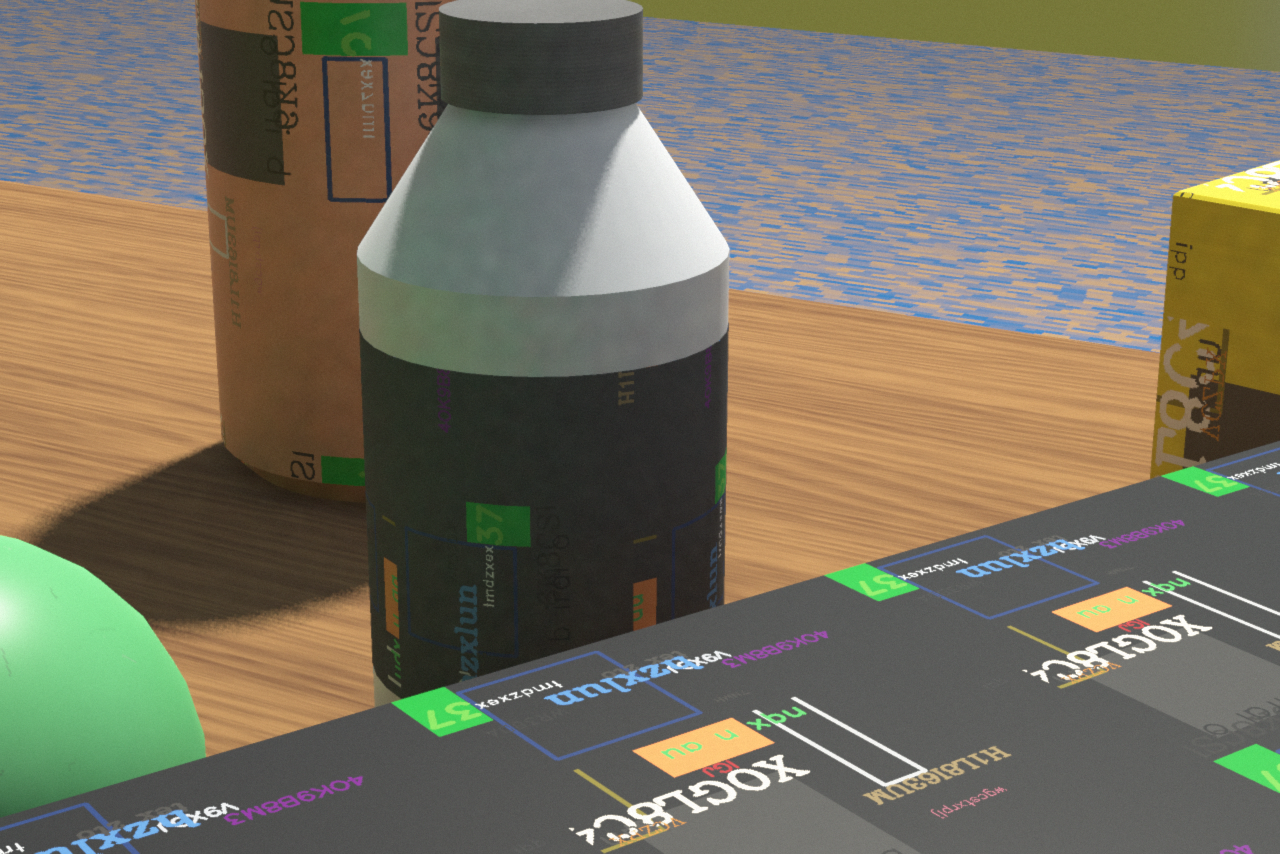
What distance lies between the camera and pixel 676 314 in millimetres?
321

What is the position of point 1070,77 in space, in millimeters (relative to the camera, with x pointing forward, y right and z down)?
(4754, 920, -747)

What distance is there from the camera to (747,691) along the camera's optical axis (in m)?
0.252

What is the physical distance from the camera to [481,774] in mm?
233

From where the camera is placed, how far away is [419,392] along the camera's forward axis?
32.2 cm

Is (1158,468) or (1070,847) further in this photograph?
(1158,468)

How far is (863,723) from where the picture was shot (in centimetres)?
24.4

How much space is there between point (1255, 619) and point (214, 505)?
0.254 m

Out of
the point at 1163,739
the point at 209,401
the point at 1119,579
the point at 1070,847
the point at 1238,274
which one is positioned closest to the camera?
the point at 1070,847

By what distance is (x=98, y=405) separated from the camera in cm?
52.8

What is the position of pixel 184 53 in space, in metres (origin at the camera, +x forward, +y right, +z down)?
(5.020, -1.028, -0.843)

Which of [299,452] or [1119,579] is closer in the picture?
[1119,579]

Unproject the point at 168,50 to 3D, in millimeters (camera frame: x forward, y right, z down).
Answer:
(5059, -1072, -856)

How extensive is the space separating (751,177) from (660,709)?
359.0 cm

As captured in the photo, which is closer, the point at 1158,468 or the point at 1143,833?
the point at 1143,833

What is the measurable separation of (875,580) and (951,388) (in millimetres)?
265

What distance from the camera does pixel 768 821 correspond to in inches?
8.79

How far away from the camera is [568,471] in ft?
1.051

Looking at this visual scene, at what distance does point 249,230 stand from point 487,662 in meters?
0.153

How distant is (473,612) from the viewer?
32.9 centimetres

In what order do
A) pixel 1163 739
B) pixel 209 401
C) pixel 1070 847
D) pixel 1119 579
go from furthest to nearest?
pixel 209 401 > pixel 1119 579 > pixel 1163 739 > pixel 1070 847

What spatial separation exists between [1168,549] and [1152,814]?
0.074 meters

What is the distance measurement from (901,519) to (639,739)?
0.225 m
